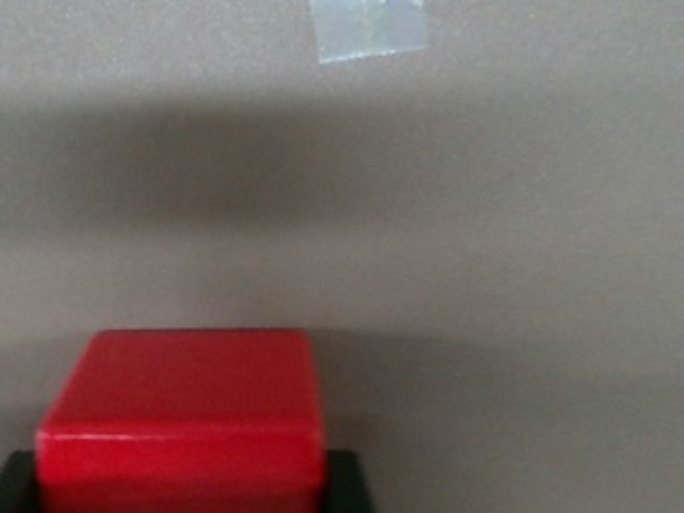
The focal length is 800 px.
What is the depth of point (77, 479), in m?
0.140
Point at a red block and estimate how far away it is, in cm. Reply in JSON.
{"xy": [180, 439], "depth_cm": 13.9}
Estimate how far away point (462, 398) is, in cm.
18.4
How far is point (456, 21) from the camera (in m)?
0.170
